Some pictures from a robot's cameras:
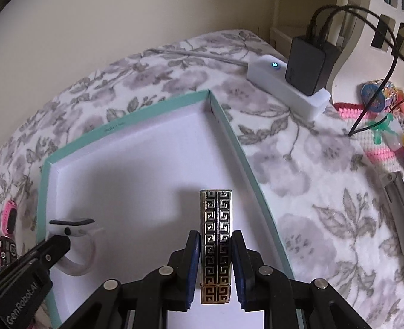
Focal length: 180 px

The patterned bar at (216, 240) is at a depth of 109 millimetres.
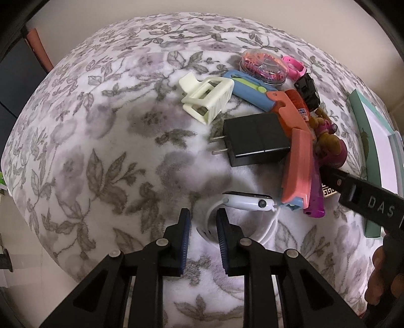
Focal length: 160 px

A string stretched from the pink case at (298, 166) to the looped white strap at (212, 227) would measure 85 millimetres.
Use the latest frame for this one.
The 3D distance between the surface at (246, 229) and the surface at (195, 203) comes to 49 millimetres.
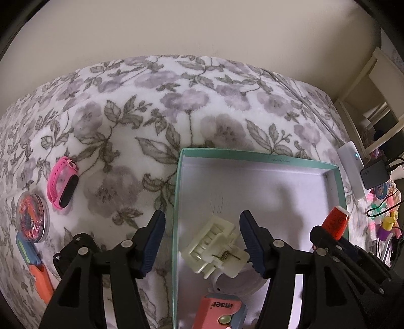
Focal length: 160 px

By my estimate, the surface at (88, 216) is 139 millimetres from the camera.
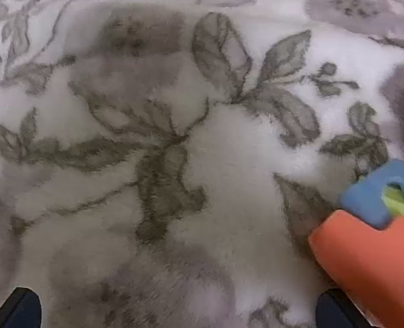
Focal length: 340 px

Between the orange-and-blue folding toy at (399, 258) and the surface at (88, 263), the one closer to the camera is the orange-and-blue folding toy at (399, 258).
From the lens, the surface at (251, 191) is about 128 millimetres away.
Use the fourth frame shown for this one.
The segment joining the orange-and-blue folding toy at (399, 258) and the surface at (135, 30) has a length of 156 millimetres.
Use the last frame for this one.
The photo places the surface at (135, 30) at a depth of 162 millimetres.
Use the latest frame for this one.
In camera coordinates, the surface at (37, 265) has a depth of 124 millimetres.
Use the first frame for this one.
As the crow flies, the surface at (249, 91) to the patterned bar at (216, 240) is 197 millimetres.
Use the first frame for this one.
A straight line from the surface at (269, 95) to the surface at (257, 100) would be 22 millimetres long.
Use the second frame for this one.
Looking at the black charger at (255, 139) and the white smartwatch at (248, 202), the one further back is the black charger.
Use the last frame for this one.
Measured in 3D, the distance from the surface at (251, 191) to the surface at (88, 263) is 70 millimetres.
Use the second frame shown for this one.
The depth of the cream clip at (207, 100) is 128 millimetres.
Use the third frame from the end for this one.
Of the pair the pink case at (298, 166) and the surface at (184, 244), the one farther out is the pink case at (298, 166).
